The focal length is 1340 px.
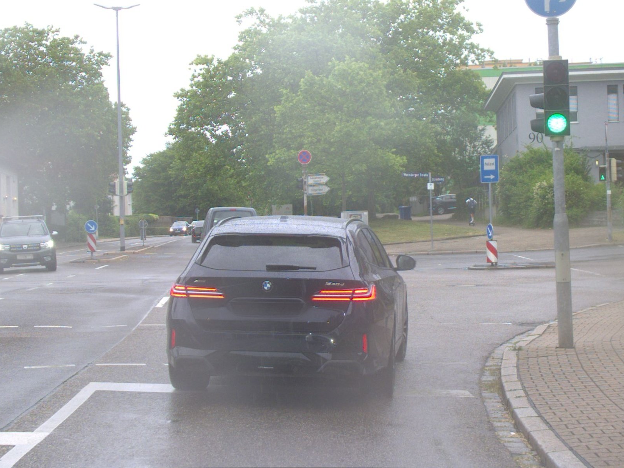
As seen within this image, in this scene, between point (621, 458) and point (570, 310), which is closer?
point (621, 458)

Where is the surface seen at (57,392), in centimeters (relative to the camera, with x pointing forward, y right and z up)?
(1015, -194, -120)

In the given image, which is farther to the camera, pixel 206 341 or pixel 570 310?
pixel 570 310

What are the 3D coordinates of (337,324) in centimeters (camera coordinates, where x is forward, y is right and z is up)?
(1009, 19, -68)

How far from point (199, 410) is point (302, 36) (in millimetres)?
68587

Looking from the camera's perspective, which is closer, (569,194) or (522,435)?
(522,435)

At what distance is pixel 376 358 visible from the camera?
1007 centimetres

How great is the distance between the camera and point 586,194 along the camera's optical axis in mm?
62169

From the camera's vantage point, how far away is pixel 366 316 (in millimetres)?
10070

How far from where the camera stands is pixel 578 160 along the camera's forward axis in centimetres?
6702

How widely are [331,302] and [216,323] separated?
0.91 meters

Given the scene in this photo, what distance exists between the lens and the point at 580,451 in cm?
839

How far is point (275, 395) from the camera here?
33.1ft

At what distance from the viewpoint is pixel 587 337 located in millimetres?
15970

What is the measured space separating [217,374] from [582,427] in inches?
107

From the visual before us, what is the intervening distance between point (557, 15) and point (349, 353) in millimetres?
5926

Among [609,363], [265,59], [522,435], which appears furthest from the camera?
[265,59]

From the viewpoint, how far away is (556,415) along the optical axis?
9.79 meters

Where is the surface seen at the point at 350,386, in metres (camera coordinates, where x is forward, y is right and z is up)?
(10.29, 0.29, -1.17)

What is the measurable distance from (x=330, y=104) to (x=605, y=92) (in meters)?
19.6

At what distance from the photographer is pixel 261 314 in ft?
32.5

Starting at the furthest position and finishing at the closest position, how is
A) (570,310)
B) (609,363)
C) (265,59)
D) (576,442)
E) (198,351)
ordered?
1. (265,59)
2. (570,310)
3. (609,363)
4. (198,351)
5. (576,442)

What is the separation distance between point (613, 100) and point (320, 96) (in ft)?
64.0
